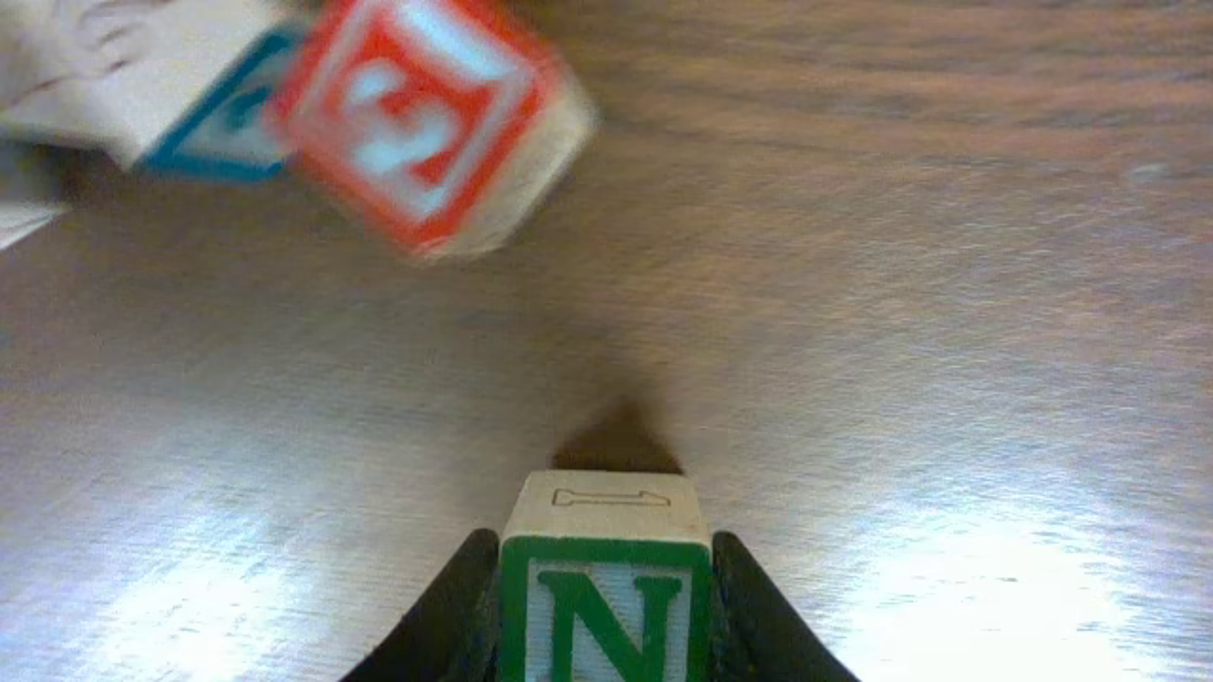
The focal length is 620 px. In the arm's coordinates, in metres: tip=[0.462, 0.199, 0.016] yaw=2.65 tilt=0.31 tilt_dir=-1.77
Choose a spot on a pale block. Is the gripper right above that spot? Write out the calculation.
Pale block: at (609, 542)
Spot straight below the gripper: (599, 564)
Offset right in the image ≈ 0.003 m
Offset up in the image ≈ 0.012 m
Image right, in the arm's axes = (cos(yaw), sin(yaw)) = (cos(2.65), sin(2.65)) = (-0.882, 0.472)
Image up, in the arm's axes = (-sin(yaw), cos(yaw)) = (-0.472, -0.882)
Move = offset right × image right + offset up × image up = 0.003 × (-0.882, 0.472) + 0.012 × (-0.472, -0.882) = (-0.008, -0.009) m
Goal = tip + move = (0.462, 0.199) + (-0.008, -0.009) = (0.454, 0.190) m
Length of the move = √((-0.008)² + (-0.009)²) = 0.012 m
Lined up (within 0.02 m)? 0.012 < 0.02, so yes
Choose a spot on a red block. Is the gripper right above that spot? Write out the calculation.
Red block: at (431, 114)
Spot straight below the gripper: (599, 564)
Offset right in the image ≈ -0.022 m
Offset up in the image ≈ 0.066 m
Image right, in the arm's axes = (cos(yaw), sin(yaw)) = (cos(2.65), sin(2.65)) = (-0.882, 0.472)
Image up, in the arm's axes = (-sin(yaw), cos(yaw)) = (-0.472, -0.882)
Move = offset right × image right + offset up × image up = -0.022 × (-0.882, 0.472) + 0.066 × (-0.472, -0.882) = (-0.012, -0.069) m
Goal = tip + move = (0.462, 0.199) + (-0.012, -0.069) = (0.450, 0.130) m
Length of the move = √((-0.012)² + (-0.069)²) = 0.070 m
Lined up (within 0.02 m)? 0.070 ≥ 0.02, so no
